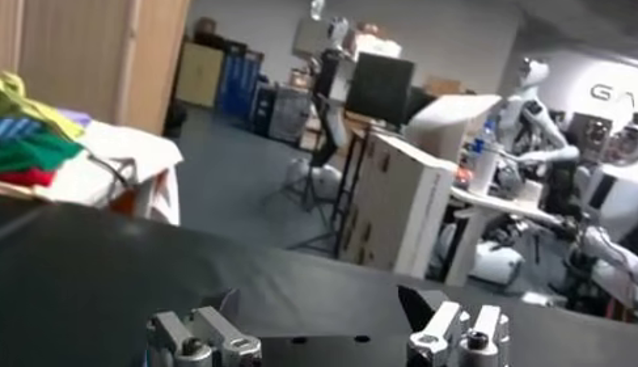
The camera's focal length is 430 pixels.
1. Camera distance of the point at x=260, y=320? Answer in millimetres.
approximately 462 mm
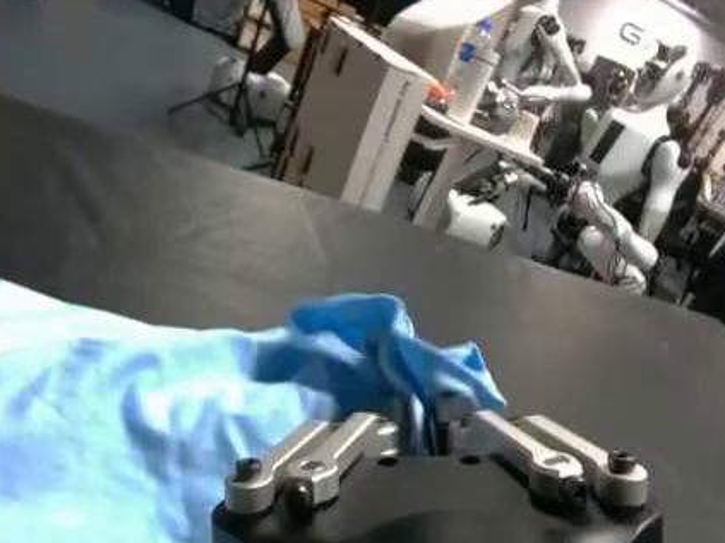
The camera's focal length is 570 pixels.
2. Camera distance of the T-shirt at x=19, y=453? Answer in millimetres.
approximately 203 mm
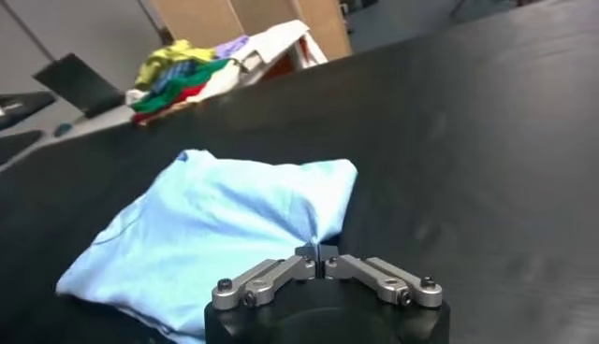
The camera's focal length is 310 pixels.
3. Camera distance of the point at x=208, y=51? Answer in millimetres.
approximately 883 mm
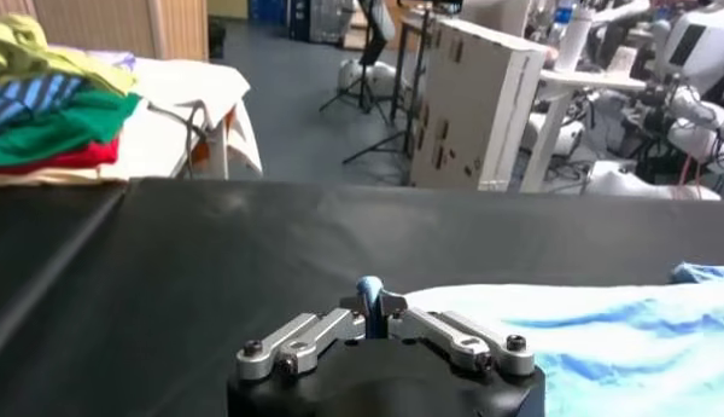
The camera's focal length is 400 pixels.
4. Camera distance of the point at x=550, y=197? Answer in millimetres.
approximately 523 mm
